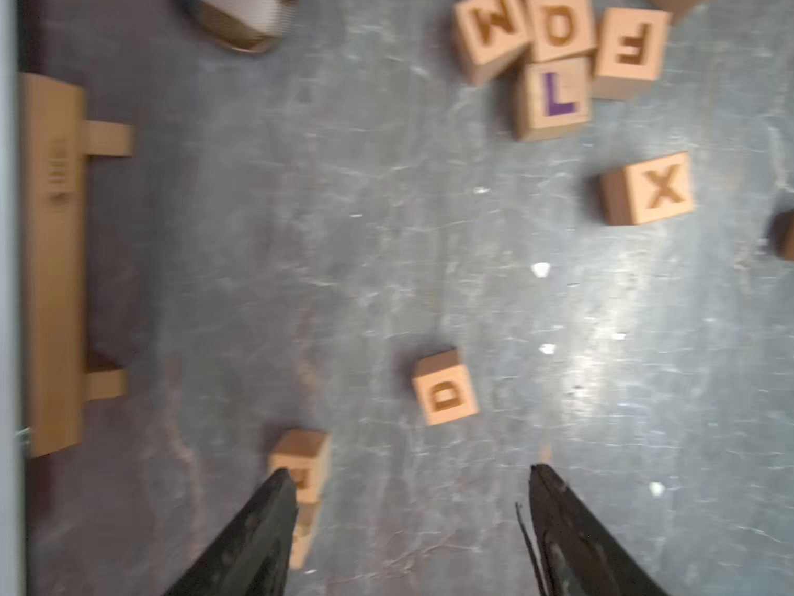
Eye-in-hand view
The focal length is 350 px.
the light-wood cube at column 634, row 31, width
[m] No need to be exact.
0.03 m.
